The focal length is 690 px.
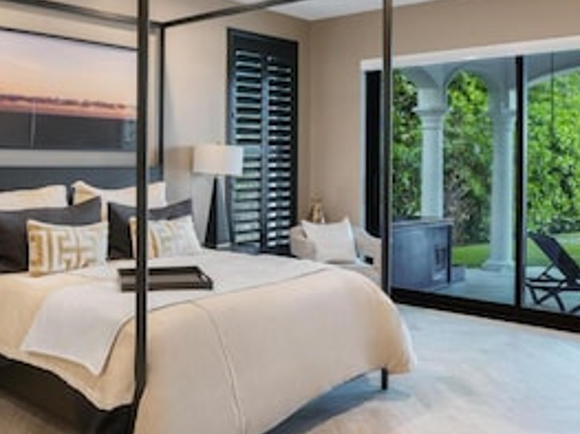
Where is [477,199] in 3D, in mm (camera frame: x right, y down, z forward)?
(1599, -175, 6389)

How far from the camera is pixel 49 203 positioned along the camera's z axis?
13.8ft

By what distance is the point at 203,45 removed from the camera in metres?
5.66

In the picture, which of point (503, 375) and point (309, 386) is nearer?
point (309, 386)

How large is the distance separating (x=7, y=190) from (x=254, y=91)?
8.56 feet

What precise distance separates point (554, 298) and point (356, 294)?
274cm

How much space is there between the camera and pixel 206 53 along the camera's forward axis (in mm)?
5695

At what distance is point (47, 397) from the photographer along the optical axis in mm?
3163

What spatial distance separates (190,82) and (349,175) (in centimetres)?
189

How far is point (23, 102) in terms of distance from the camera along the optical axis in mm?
4362

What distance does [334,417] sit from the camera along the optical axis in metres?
3.72

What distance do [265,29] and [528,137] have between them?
242 centimetres

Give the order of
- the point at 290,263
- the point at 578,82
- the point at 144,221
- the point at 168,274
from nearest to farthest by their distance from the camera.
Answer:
the point at 144,221, the point at 168,274, the point at 290,263, the point at 578,82

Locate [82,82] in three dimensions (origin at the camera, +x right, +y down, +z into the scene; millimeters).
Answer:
(-1491, -963, 4721)

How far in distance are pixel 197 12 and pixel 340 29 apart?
162 centimetres

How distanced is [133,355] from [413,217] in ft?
14.3

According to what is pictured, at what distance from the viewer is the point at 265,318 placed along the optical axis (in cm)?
326

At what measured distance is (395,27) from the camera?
20.7ft

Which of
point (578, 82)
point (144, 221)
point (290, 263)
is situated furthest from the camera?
point (578, 82)

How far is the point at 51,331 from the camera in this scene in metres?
3.05

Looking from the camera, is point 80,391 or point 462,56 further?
point 462,56

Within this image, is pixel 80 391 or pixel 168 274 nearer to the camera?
pixel 80 391

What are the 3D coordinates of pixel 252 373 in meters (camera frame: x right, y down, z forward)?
(-0.18, 0.69, 3.12)
